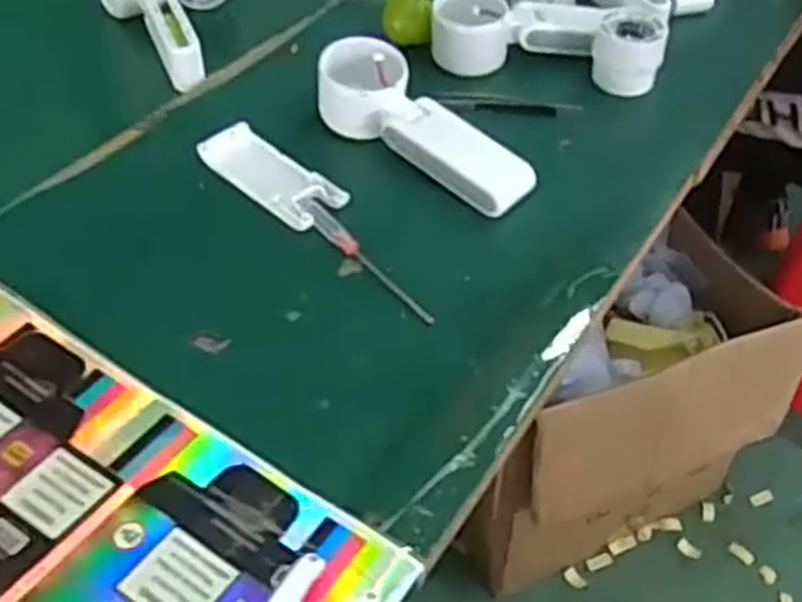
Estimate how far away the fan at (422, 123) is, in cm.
59.5
